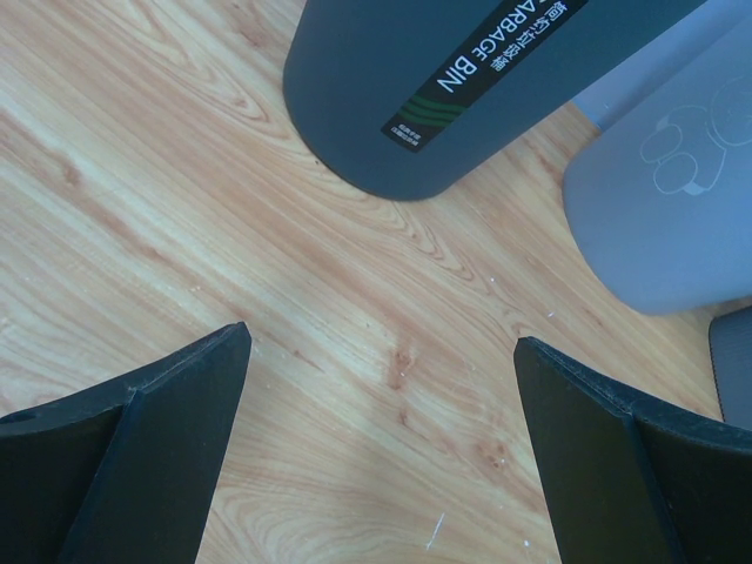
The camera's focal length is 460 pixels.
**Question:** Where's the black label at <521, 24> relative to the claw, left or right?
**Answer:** I'm going with right.

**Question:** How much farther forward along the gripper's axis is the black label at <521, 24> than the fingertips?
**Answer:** 13.2 cm forward.

